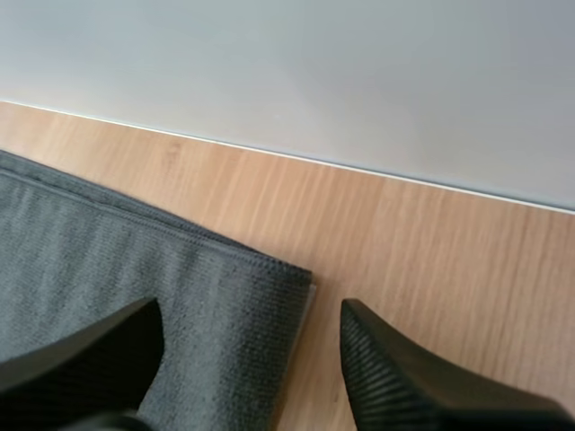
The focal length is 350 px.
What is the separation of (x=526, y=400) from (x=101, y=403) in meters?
0.09

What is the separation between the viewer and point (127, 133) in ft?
0.77

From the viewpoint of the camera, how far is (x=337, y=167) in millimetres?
170

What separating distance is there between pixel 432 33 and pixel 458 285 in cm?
9.4

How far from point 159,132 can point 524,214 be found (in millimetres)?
203

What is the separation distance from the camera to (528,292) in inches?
4.97

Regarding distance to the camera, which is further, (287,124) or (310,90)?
(287,124)

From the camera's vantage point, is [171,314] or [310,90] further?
[171,314]

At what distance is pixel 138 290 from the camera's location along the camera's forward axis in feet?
0.61

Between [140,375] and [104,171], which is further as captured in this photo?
[104,171]

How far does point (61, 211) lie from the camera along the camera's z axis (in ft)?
0.75

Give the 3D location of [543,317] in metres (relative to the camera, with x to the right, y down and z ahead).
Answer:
(0.089, 0.035, 0.122)

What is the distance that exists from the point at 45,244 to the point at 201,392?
0.15 meters

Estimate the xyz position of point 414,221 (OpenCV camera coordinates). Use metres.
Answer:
(0.053, 0.001, 0.149)

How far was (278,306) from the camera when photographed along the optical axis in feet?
0.51

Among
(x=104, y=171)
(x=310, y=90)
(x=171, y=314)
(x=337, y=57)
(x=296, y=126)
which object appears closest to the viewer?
(x=337, y=57)

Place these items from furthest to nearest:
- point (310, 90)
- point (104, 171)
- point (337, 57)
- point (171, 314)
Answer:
point (104, 171) > point (171, 314) > point (310, 90) > point (337, 57)

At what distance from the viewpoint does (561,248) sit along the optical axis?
127 millimetres

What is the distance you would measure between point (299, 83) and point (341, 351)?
3.66 inches

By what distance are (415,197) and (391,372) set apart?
9.5cm

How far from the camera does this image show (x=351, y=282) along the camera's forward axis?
0.492ft

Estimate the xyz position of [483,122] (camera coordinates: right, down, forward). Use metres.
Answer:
(0.057, -0.029, 0.102)

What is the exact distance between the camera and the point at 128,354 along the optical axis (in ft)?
0.31
